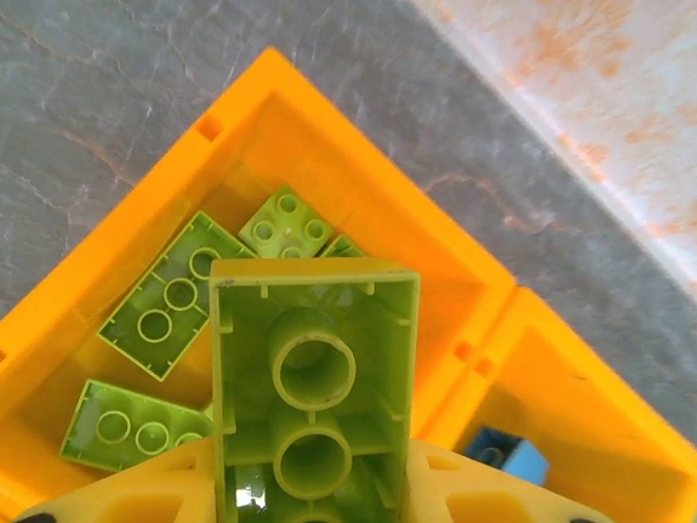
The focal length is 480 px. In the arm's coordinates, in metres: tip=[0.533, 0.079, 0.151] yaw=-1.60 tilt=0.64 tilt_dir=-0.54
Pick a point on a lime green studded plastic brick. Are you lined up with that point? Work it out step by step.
Lime green studded plastic brick: pixel (313, 396)
Where the gripper would land if it went straight down: (309, 465)
Gap right in the picture ≈ -0.004 m
Gap up in the picture ≈ 0.016 m
Picture right, in the arm's axes = (cos(yaw), sin(yaw)) = (cos(-1.60), sin(-1.60)) = (-0.029, -1.000)
Picture up, in the arm's axes = (-sin(yaw), cos(yaw)) = (1.000, -0.029)
Move = gap right * picture right + gap up * picture up = -0.004 * (-0.029, -1.000) + 0.016 * (1.000, -0.029) = (0.016, 0.004) m
Target = tip + move = (0.533, 0.079) + (0.016, 0.004) = (0.549, 0.083) m
Distance to move = sqrt(0.016^2 + 0.004^2) = 0.016 m
Lined up (within 0.02 m)? 0.016 < 0.02, so yes
